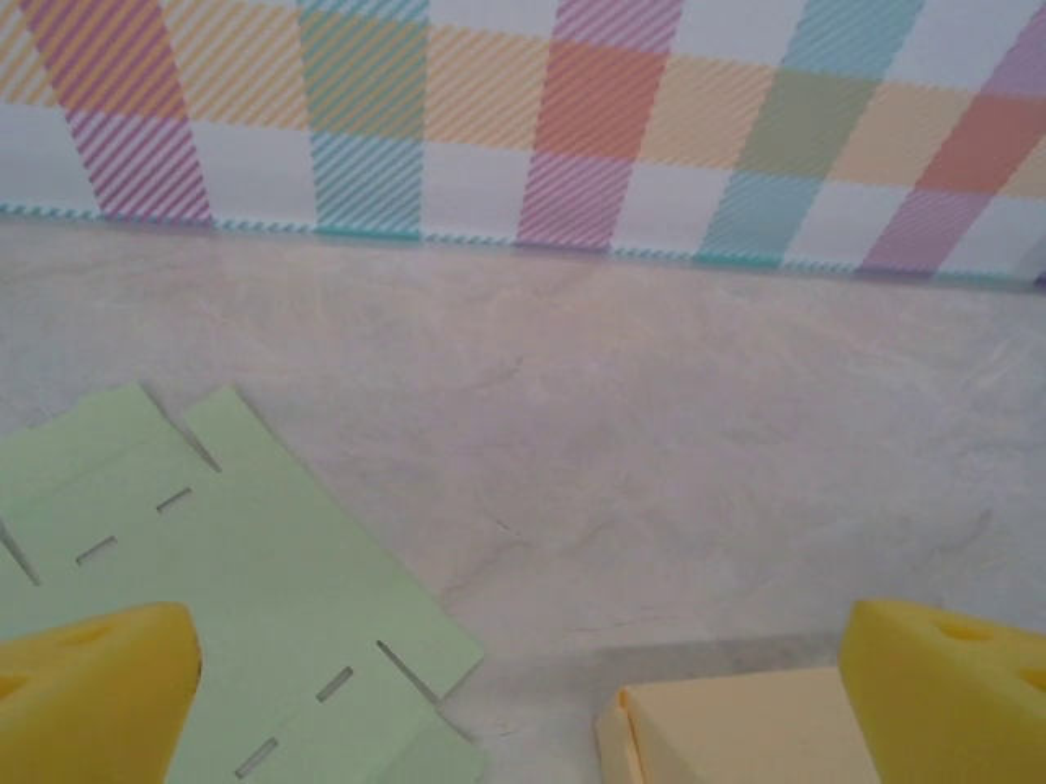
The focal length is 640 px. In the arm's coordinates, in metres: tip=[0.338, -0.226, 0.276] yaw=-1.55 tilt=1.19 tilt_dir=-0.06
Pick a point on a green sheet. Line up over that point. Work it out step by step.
Green sheet: pixel (118, 513)
Going straight down, the gripper lands: below the image
Offset right in the image ≈ -0.180 m
Offset up in the image ≈ 0.156 m
Image right, in the arm's axes = (cos(yaw), sin(yaw)) = (cos(-1.55), sin(-1.55)) = (0.021, -1.000)
Image up, in the arm's axes = (-sin(yaw), cos(yaw)) = (1.000, 0.021)
Move = offset right × image right + offset up × image up = -0.180 × (0.021, -1.000) + 0.156 × (1.000, 0.021) = (0.152, 0.183) m
New position = tip + move = (0.338, -0.226) + (0.152, 0.183) = (0.490, -0.043) m
Distance to move = √(0.152² + 0.183²) = 0.238 m
Lined up before the move (within 0.02 m)? 0.238 ≥ 0.02, so no
